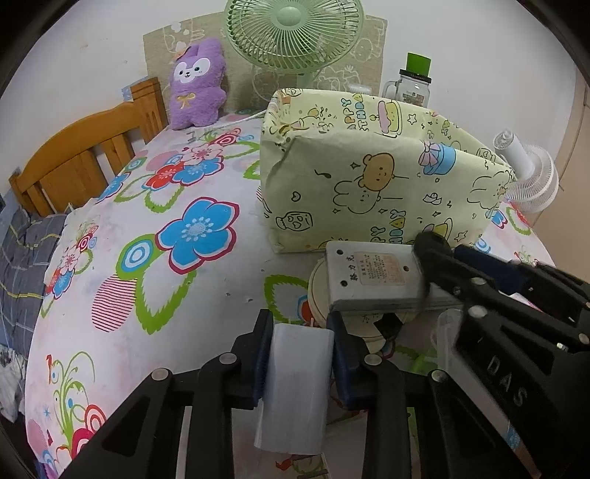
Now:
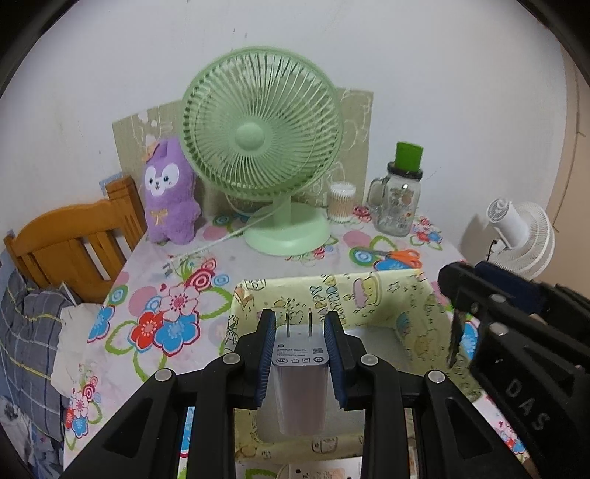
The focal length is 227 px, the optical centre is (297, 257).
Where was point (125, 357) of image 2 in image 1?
[135, 199]
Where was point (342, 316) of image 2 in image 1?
[368, 139]
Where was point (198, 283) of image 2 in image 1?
[223, 141]
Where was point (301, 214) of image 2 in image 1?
hidden
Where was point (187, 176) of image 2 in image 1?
[217, 68]
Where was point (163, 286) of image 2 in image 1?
[185, 148]
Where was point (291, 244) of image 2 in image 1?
hidden
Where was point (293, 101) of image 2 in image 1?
out of view
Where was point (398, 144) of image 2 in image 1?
[409, 54]
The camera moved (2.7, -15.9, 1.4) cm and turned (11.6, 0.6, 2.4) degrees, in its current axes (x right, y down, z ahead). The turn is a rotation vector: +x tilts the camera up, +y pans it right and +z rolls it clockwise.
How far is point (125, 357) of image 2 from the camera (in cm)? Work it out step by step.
Match in image 1: (135, 199)
Lens distortion: too large to triangulate
Depth ≈ 22.8 cm
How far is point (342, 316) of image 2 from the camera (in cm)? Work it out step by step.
Match in image 1: (368, 139)
Lens distortion: too large to triangulate
Depth ≈ 24.4 cm
